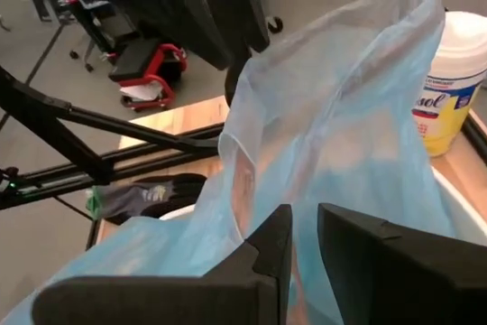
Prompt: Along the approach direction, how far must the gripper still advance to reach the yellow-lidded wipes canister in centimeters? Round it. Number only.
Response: 30

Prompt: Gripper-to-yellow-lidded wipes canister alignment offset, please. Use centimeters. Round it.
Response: 24 to the right; 8 up

